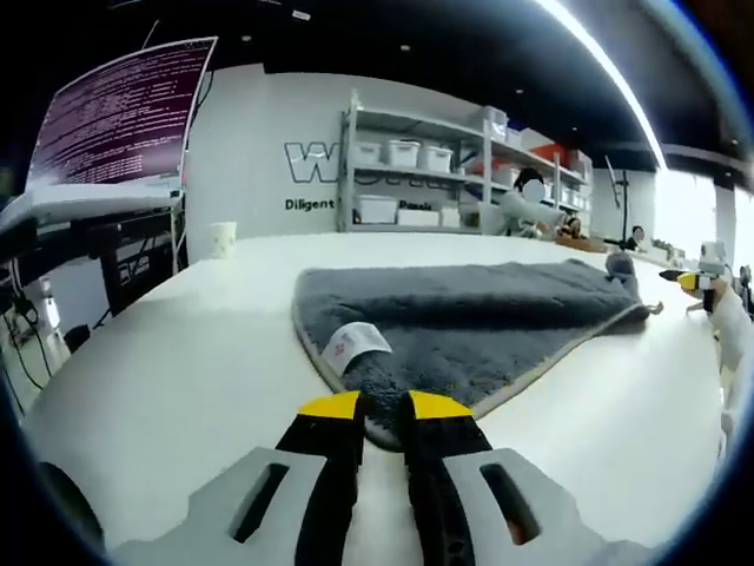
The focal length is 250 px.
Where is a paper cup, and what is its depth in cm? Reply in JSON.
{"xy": [224, 230], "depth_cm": 49.5}
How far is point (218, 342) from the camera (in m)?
0.171
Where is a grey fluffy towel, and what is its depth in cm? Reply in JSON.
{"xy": [473, 333], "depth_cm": 20.1}
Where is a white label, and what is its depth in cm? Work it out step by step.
Position in the image: (355, 339)
Opposite edges: (325, 359), (379, 333)
Size in pixels = √((379 − 325)² + (359 − 333)²) = 60 px
True size ≈ 4.2 cm
Distance from the camera = focal length × true size ÷ size in pixels = 250 × 4.2 ÷ 60 = 17.5 cm
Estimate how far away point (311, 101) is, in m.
2.178
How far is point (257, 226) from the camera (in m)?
2.373
